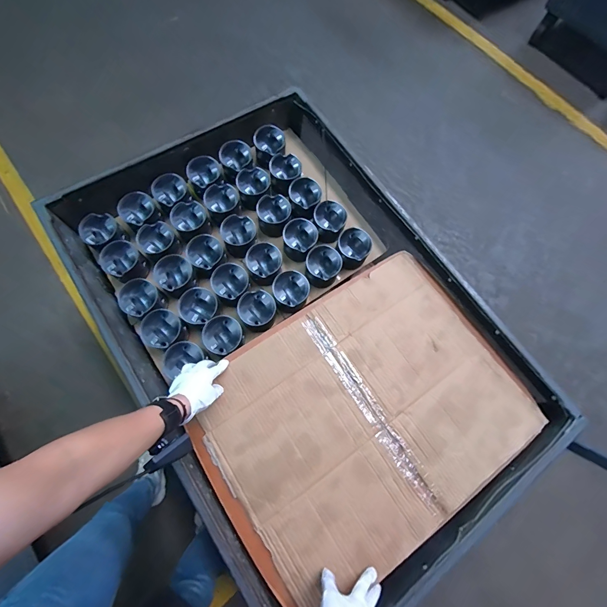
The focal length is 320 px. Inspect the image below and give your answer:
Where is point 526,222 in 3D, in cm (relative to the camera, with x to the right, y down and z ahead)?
(113.0, -41.2, 159.6)

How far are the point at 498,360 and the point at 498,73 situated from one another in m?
1.882

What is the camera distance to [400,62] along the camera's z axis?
182.4 cm

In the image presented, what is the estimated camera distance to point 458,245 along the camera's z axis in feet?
4.916

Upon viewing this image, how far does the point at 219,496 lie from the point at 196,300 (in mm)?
421

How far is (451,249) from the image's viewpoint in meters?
1.486

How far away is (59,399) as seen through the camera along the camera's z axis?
1.289 meters

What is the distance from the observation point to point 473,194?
1.627 meters

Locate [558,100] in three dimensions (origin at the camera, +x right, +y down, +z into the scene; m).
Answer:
(1.408, -1.118, 1.742)

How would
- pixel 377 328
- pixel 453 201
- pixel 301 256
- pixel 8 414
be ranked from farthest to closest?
1. pixel 453 201
2. pixel 8 414
3. pixel 301 256
4. pixel 377 328

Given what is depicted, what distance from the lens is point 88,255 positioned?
812 millimetres

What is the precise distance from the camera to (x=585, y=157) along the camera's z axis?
1694 mm

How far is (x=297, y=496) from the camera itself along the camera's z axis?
607mm

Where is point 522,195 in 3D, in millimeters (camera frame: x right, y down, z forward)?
(1119, -554, 1615)

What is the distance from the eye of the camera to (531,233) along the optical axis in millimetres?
1587

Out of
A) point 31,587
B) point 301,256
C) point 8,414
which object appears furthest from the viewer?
point 8,414

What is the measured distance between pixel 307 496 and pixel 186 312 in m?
0.472

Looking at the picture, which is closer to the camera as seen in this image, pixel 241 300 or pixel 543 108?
pixel 241 300

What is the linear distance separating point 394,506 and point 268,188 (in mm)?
800

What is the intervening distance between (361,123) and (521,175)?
88.5 centimetres

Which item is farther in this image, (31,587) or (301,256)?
(301,256)

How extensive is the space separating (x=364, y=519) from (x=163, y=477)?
0.844 metres

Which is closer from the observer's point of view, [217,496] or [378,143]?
[217,496]
